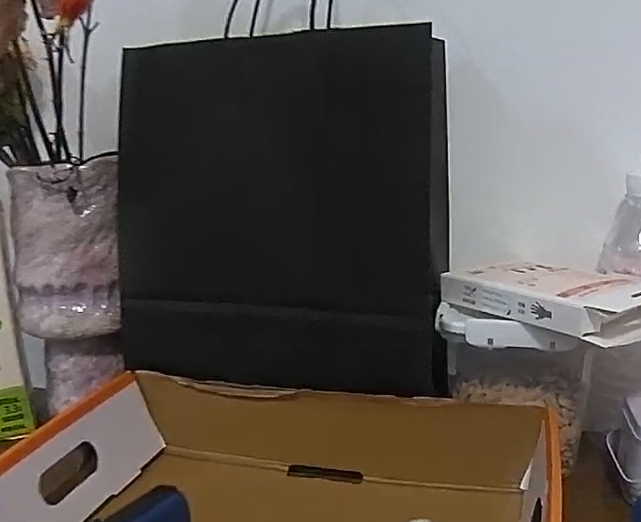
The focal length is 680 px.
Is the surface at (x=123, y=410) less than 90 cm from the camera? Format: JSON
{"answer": true}
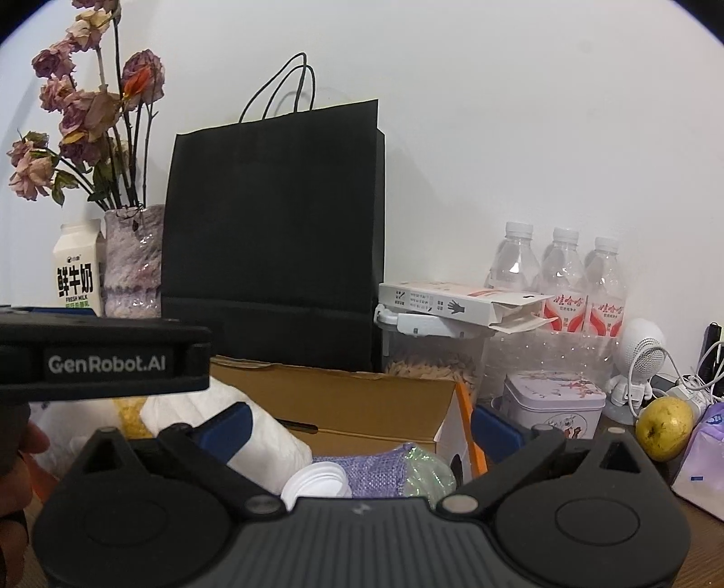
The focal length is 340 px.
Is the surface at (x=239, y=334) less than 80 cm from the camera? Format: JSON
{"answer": true}
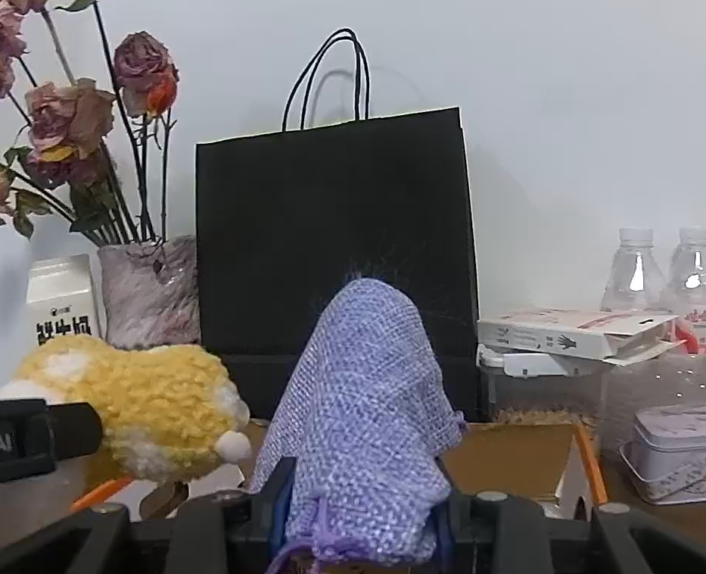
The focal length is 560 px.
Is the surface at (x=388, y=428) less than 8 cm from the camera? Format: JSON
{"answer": false}
